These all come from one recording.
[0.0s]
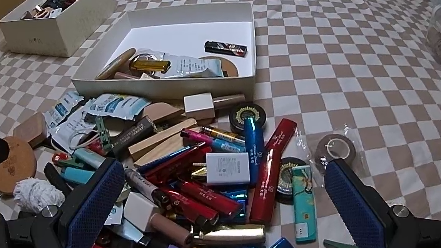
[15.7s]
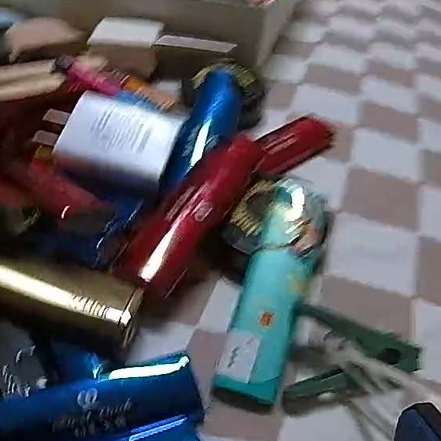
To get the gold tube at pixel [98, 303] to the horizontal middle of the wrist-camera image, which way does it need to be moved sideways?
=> right
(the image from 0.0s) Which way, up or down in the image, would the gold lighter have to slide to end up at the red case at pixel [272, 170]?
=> up
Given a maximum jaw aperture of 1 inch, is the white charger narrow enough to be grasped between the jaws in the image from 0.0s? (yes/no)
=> no
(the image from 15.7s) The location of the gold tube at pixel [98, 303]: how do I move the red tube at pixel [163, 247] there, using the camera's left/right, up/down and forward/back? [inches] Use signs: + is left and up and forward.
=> 0.8, -0.7, -0.5
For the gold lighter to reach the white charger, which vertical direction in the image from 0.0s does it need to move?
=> up
